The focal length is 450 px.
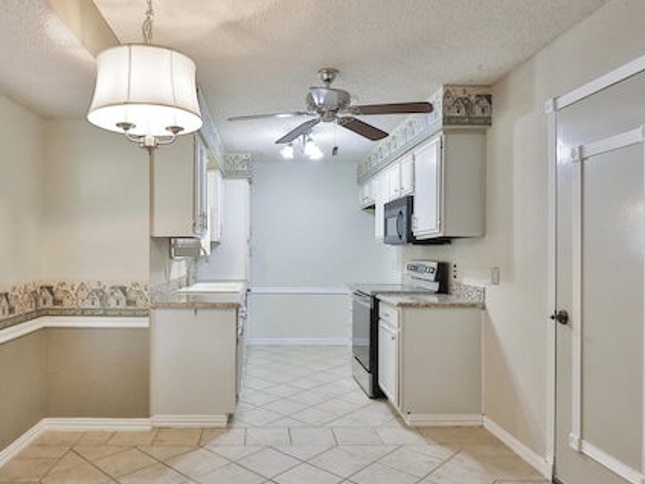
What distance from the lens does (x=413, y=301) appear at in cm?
344

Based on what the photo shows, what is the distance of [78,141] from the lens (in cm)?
302

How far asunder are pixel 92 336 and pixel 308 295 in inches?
133

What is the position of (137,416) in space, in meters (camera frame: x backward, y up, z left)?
(-3.09, -1.25, 1.33)

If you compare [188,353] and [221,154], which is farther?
[221,154]

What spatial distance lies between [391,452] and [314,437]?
0.52 meters

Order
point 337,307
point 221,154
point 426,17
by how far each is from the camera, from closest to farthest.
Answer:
1. point 426,17
2. point 221,154
3. point 337,307

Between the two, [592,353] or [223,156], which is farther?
[223,156]

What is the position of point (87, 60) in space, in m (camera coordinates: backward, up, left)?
(-2.11, 0.91, 1.17)

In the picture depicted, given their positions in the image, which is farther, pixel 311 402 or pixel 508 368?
pixel 311 402

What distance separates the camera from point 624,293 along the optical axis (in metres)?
2.20

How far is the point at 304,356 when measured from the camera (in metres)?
5.46

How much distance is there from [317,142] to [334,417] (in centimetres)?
287

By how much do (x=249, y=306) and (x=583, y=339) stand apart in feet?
13.7

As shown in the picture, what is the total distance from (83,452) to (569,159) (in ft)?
10.9

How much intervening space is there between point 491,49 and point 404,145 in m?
1.41

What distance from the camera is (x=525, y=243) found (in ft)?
9.69

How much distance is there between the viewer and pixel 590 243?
7.86 feet

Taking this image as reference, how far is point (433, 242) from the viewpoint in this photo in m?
4.20

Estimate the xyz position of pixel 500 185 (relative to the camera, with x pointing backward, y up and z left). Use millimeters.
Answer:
(-3272, 392, -1212)

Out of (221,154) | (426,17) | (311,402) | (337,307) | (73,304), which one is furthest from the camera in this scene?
(337,307)

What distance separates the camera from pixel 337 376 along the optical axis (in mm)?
4670

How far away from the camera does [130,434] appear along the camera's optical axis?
119 inches
